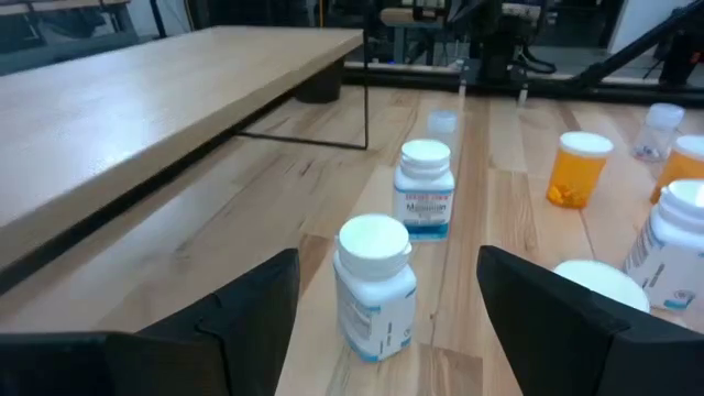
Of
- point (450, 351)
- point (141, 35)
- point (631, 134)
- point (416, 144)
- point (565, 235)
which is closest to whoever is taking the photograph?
point (450, 351)

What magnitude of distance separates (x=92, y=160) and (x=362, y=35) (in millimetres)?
322

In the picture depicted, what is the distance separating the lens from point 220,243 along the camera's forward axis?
32.6 cm

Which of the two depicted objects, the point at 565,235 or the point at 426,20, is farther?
the point at 426,20

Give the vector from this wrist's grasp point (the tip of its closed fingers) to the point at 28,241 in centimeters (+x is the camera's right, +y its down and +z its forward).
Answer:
(-11.2, -0.7, 0.0)

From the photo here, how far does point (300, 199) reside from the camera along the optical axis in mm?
383

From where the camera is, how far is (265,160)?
1.515ft

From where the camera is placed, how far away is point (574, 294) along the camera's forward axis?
0.072m

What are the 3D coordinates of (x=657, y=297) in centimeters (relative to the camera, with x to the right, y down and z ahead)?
(21.4, 6.8, 25.0)

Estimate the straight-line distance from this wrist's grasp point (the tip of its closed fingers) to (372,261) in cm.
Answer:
7.6

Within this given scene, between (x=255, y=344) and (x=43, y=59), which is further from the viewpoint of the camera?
(x=43, y=59)

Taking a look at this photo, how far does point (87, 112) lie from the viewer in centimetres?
18.6

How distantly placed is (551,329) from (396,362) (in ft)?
0.566

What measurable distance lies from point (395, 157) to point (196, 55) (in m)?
0.254

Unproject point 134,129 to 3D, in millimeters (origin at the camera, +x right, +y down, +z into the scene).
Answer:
(-103, -34, 166)

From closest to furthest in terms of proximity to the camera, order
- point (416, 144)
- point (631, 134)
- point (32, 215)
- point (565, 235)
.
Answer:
point (32, 215) → point (416, 144) → point (565, 235) → point (631, 134)

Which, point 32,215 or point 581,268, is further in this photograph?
point 581,268

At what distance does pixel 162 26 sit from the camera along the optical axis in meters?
3.317

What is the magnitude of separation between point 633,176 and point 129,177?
0.494 meters

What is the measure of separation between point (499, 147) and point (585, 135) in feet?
0.446

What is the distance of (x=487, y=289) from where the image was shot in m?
0.099

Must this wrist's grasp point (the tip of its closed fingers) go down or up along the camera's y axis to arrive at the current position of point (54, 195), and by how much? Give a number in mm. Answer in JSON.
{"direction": "up", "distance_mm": 21}

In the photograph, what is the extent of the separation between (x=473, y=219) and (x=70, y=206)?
1.024 feet

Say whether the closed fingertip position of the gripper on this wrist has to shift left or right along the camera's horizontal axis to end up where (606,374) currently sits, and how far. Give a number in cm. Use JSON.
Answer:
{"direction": "right", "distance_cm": 3.1}

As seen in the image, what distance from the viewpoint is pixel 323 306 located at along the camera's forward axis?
0.264 meters

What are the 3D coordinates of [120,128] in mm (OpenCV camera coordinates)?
(-111, -35, 167)

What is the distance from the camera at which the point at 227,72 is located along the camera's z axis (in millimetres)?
255
